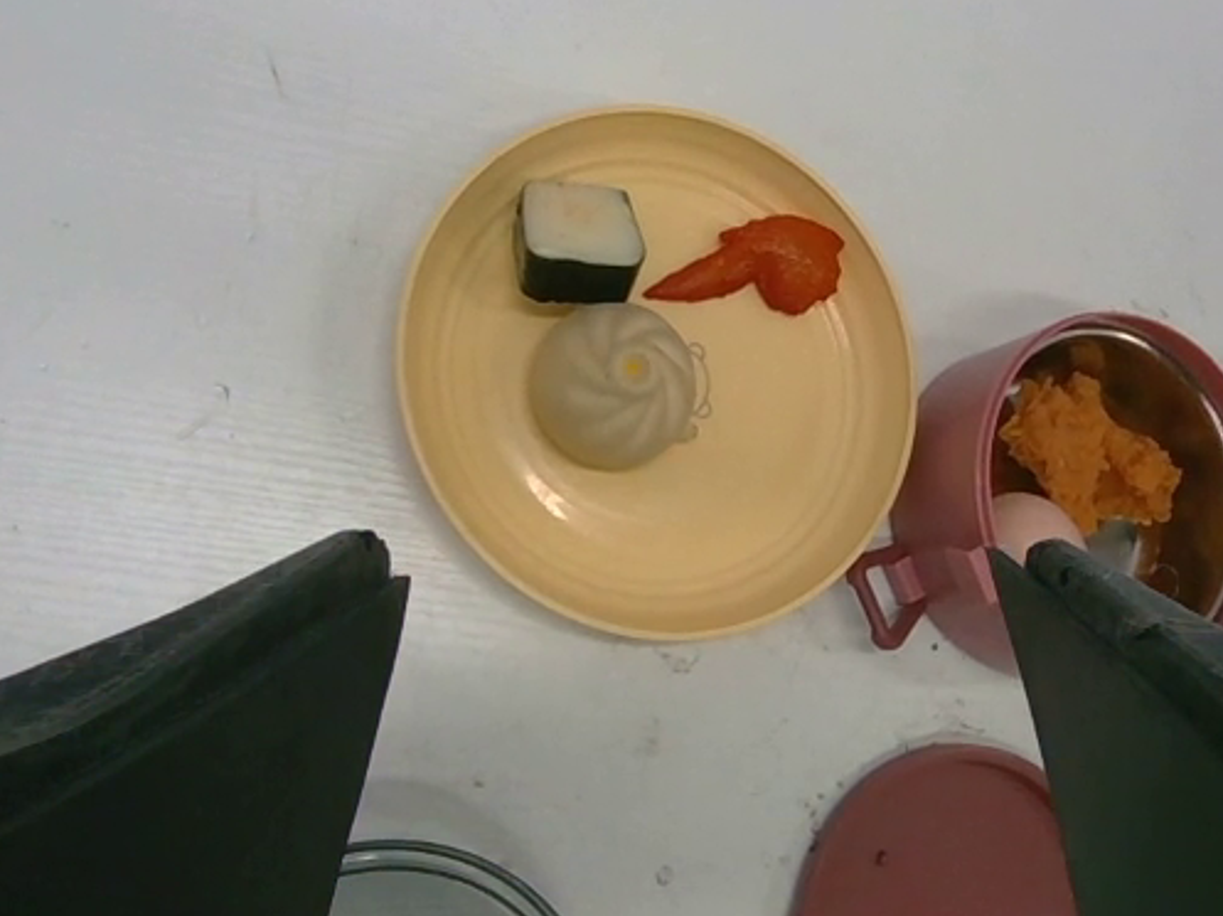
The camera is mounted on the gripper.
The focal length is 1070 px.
Q: From the wrist camera view, can you tell which is longer in reality, the yellow plate at pixel column 677, row 547 or the dumpling at pixel column 611, row 373?
A: The yellow plate
Q: State whether the dumpling at pixel column 611, row 373 lies to the right or left of the egg at pixel column 1039, row 510 as seen in the image.
A: Left
Q: The yellow plate at pixel column 677, row 547 is fixed in place; which horizontal direction should the egg at pixel column 1039, row 510 be shifted to reach it?
A: Left
Q: Given that the dumpling at pixel column 611, row 373 won't move, must the container at pixel column 1204, row 557 go left or right to reach it?
A: Left
Q: quick one: in the image, would the yellow plate at pixel column 677, row 547 go down or up to get to the dumpling at pixel column 611, row 373?
A: Up
